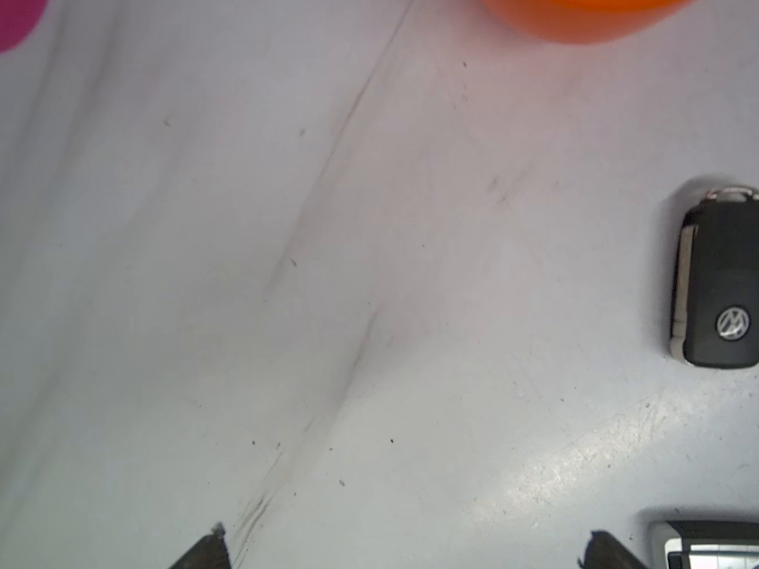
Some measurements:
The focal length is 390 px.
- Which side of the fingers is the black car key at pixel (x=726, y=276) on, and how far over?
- right: 5.1 inches
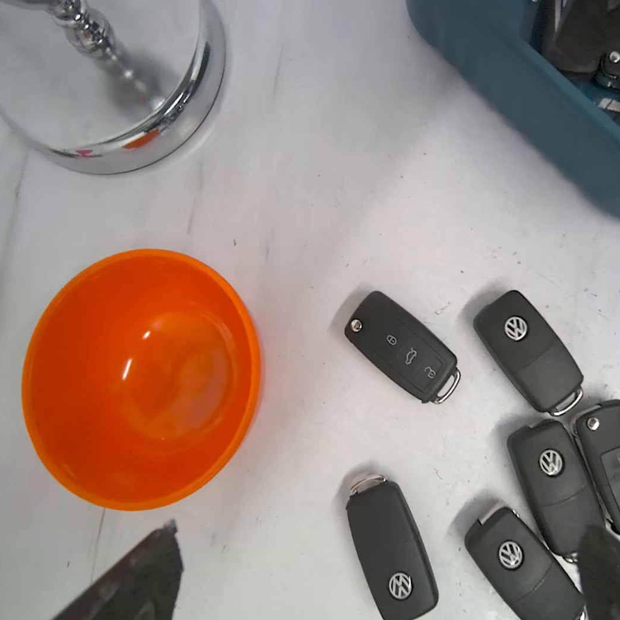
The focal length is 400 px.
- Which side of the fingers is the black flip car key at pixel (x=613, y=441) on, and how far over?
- right: 5.0 inches
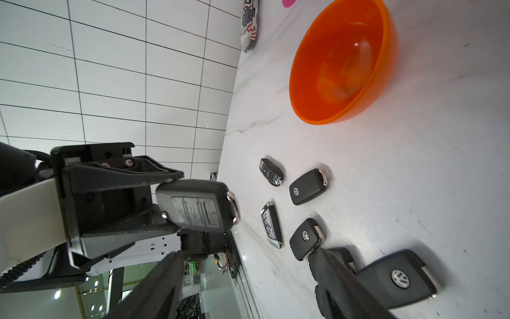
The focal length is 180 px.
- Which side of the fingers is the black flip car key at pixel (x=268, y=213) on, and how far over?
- right: 1.5 inches
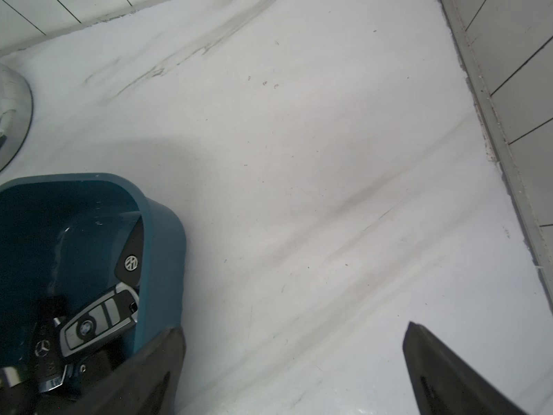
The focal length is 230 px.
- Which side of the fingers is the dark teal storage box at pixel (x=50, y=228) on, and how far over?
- left: 9.5 inches
